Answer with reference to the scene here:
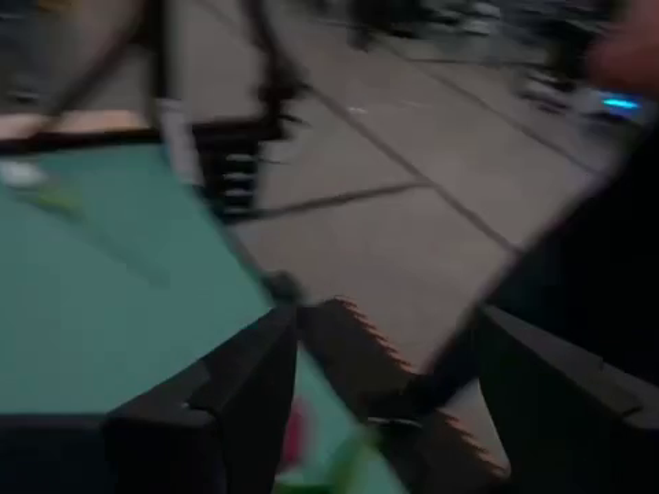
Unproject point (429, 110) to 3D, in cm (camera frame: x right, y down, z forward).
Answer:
(82.1, -112.2, 362.6)

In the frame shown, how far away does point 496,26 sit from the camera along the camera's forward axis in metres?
4.834

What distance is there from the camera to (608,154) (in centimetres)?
380.0

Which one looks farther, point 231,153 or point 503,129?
point 503,129

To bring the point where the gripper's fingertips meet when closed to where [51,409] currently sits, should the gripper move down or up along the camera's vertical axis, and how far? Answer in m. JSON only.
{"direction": "down", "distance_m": 0.143}

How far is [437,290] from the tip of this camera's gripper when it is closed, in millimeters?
1967

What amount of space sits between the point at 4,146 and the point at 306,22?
14.807 ft

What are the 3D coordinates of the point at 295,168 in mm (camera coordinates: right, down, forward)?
(-188, -448, 2547)

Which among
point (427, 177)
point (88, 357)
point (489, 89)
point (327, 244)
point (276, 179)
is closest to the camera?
point (88, 357)

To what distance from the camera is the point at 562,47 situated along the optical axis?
166.92 inches

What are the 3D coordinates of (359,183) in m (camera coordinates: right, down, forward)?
(0.172, -0.366, 2.559)

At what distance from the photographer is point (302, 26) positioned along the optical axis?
4501 mm

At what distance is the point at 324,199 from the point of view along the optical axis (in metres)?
2.359

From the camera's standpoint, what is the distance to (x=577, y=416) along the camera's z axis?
64 millimetres

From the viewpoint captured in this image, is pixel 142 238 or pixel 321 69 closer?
pixel 142 238

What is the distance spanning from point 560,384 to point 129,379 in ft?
1.674

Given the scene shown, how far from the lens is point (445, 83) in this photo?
13.801 ft

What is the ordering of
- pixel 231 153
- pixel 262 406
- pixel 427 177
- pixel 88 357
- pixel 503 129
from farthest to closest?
pixel 503 129, pixel 427 177, pixel 231 153, pixel 88 357, pixel 262 406

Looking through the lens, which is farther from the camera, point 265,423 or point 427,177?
point 427,177

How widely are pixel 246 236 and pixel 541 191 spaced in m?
2.093

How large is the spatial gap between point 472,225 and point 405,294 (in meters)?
0.783

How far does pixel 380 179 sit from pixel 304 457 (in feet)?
7.536

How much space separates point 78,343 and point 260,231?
1560 millimetres

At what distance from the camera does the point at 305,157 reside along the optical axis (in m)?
2.650

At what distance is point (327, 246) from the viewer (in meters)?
2.081

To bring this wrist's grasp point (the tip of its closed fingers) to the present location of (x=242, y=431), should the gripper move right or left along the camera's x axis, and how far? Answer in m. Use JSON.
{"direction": "left", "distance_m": 0.028}

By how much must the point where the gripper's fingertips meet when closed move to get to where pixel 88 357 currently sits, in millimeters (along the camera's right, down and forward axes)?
(-282, 103, 392)
